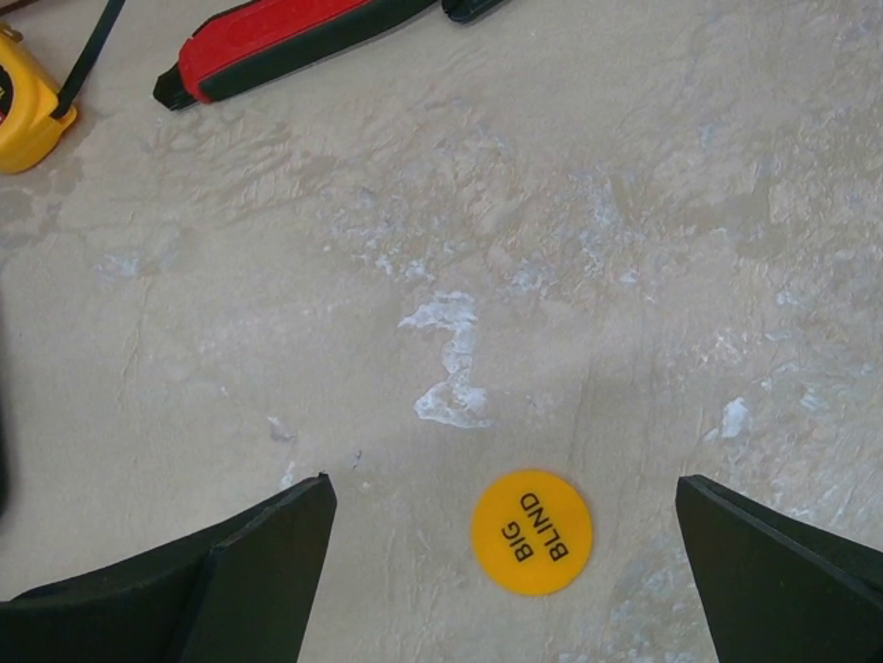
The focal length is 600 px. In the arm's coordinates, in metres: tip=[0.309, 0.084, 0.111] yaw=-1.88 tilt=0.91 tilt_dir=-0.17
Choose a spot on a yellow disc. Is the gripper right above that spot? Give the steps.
Yellow disc: at (530, 518)
Going straight down, the gripper lands at: (547, 466)
Gap right in the picture ≈ -0.007 m
Gap up in the picture ≈ -0.020 m
Picture right, in the arm's axes = (cos(yaw), sin(yaw)) = (cos(-1.88), sin(-1.88)) = (-0.304, -0.953)
Picture up, in the arm's axes = (-sin(yaw), cos(yaw)) = (0.953, -0.304)
Move = gap right × picture right + gap up × picture up = -0.007 × (-0.304, -0.953) + (-0.020) × (0.953, -0.304) = (-0.017, 0.013) m
New position = tip + move = (0.309, 0.084) + (-0.017, 0.013) = (0.292, 0.097) m
Distance to move = √((-0.017)² + 0.013²) = 0.021 m
Lined up (within 0.02 m)? 0.021 ≥ 0.02, so no
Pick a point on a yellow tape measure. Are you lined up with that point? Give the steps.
Yellow tape measure: at (2, 111)
Going straight down, the gripper lands at: (547, 466)
Gap right in the picture ≈ -0.247 m
Gap up in the picture ≈ 0.159 m
Picture right, in the arm's axes = (cos(yaw), sin(yaw)) = (cos(-1.88), sin(-1.88)) = (-0.304, -0.953)
Picture up, in the arm's axes = (-sin(yaw), cos(yaw)) = (0.953, -0.304)
Move = gap right × picture right + gap up × picture up = -0.247 × (-0.304, -0.953) + 0.159 × (0.953, -0.304) = (0.227, 0.187) m
New position = tip + move = (0.309, 0.084) + (0.227, 0.187) = (0.536, 0.271) m
Distance to move = √(0.227² + 0.187²) = 0.294 m
Lined up (within 0.02 m)? 0.294 ≥ 0.02, so no
